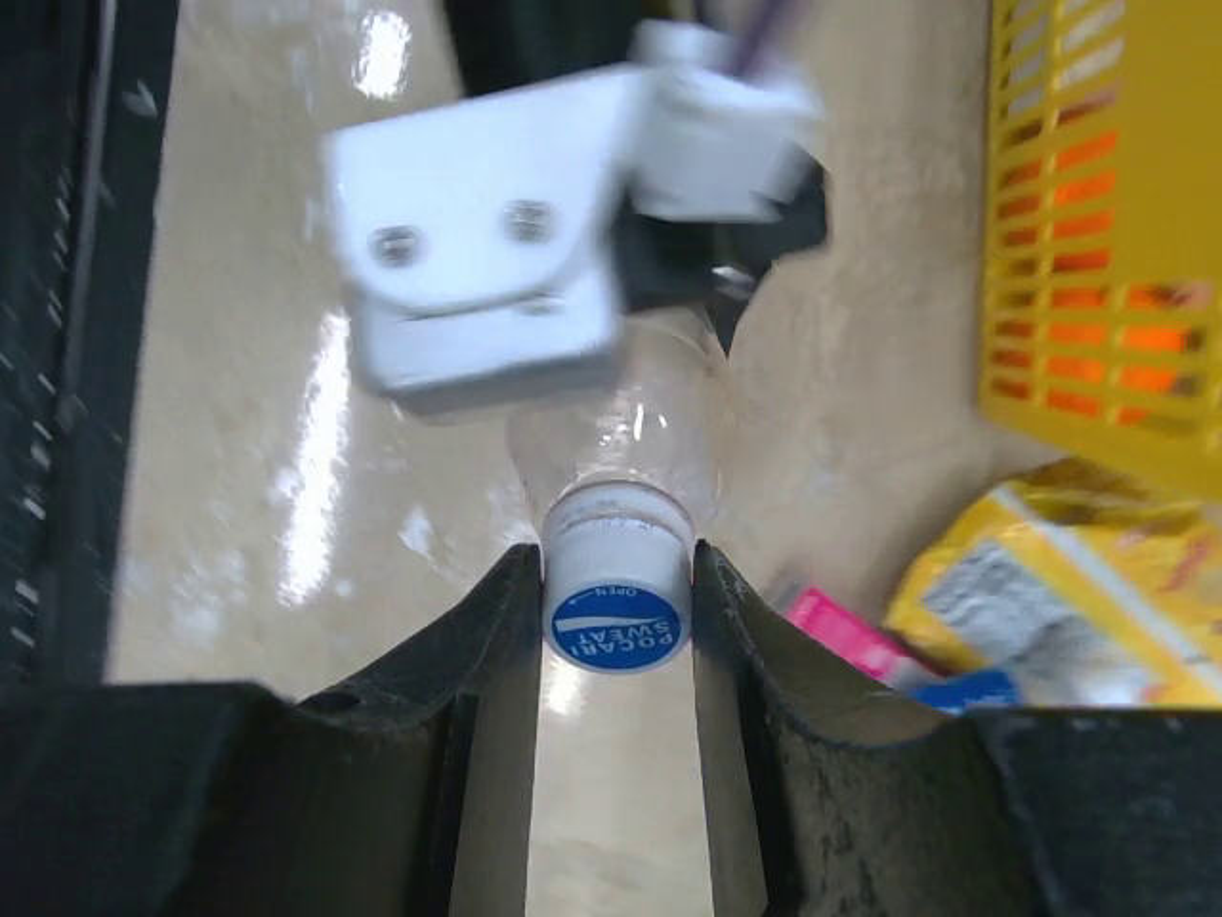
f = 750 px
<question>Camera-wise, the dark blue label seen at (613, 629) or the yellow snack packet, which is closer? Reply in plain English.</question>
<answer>The dark blue label is closer.</answer>
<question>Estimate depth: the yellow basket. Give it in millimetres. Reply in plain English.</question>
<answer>Approximately 299 millimetres.</answer>
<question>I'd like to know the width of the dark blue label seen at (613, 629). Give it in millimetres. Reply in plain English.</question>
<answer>roughly 17 millimetres</answer>
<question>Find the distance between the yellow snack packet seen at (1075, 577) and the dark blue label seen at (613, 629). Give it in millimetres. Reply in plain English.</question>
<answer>Roughly 350 millimetres in a straight line.</answer>
